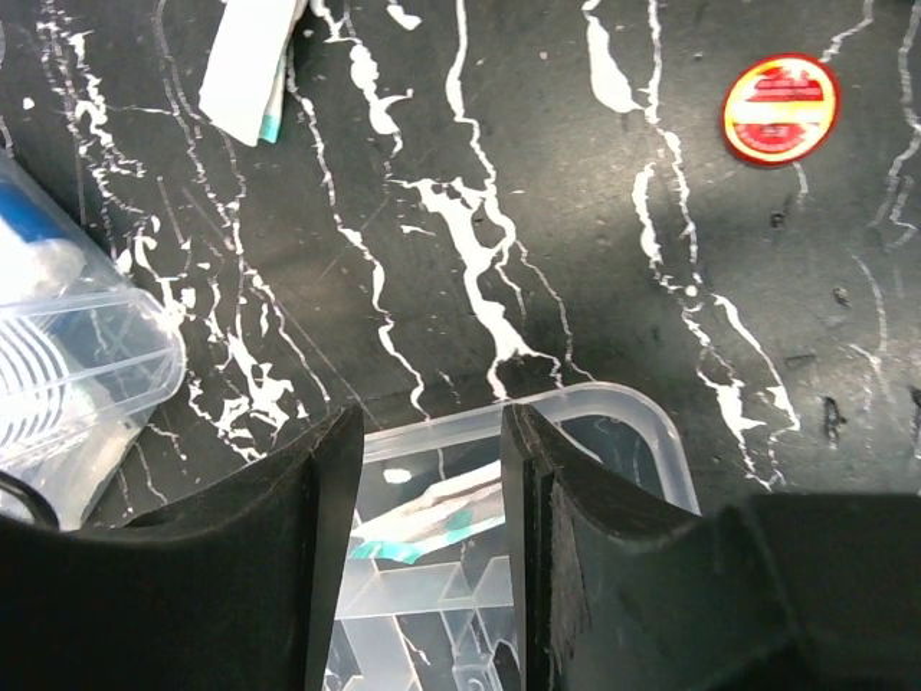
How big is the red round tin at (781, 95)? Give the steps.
True span ≈ 2.6 cm
Edges: (781, 55), (781, 164)
Span in pixels = 164 − 55 = 109 px
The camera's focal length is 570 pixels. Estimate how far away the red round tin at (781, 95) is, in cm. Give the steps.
Depth = focal length × true span ÷ span in pixels = 570 × 2.6 ÷ 109 = 13.6 cm
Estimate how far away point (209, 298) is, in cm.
21.6
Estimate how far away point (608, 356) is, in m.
0.171
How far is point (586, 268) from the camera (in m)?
0.167
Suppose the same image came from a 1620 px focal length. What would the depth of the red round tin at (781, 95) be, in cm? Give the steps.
Depth = focal length × true span ÷ span in pixels = 1620 × 2.6 ÷ 109 = 38.6 cm
